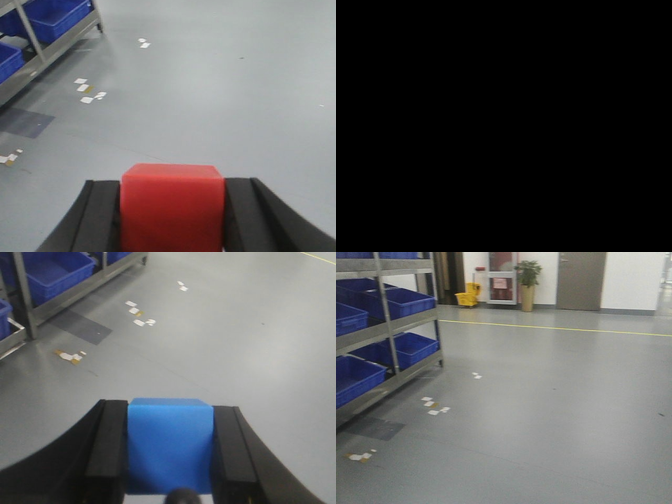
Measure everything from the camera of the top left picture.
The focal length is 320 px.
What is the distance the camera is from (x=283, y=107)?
1.472 metres

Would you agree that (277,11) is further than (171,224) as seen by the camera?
Yes

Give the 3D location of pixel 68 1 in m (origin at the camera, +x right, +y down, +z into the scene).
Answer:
(-0.671, -0.847, 2.163)

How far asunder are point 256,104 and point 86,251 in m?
1.500

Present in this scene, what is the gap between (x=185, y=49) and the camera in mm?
1969

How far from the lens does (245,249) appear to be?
9.0 centimetres

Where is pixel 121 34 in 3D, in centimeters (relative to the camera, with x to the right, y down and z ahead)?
(-33.3, -65.3, 225.8)

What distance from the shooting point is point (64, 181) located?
1402 mm

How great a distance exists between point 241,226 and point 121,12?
262.5 cm

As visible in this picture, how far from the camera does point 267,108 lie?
4.870 ft

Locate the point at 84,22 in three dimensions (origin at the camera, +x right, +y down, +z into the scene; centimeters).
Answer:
(-55.8, -70.1, 214.5)

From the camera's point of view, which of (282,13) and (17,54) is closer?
(17,54)

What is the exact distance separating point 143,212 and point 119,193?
0.010 m

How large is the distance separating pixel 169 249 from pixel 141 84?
172.1 cm

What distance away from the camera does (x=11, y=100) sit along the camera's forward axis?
190.3cm

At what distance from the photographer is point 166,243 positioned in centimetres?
11.1

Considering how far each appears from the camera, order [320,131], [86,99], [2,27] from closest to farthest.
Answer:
1. [320,131]
2. [86,99]
3. [2,27]

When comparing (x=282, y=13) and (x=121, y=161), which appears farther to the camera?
(x=282, y=13)

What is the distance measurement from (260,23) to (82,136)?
1321 millimetres

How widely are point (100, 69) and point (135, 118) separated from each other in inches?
21.46

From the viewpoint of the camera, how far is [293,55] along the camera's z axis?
1738 millimetres

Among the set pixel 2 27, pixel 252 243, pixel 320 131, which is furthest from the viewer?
pixel 2 27

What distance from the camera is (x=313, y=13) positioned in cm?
200.3
